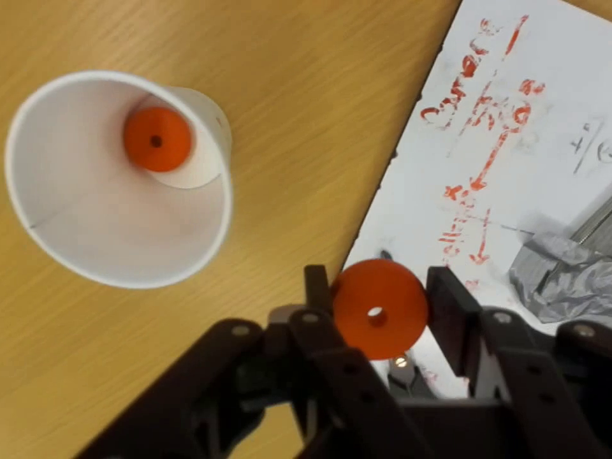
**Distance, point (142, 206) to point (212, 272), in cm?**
About 8.5cm

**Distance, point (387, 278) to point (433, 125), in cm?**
About 14.2cm

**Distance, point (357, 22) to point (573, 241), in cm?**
About 18.6cm

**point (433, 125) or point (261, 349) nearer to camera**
Point (261, 349)

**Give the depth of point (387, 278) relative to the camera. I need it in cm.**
About 16.4cm

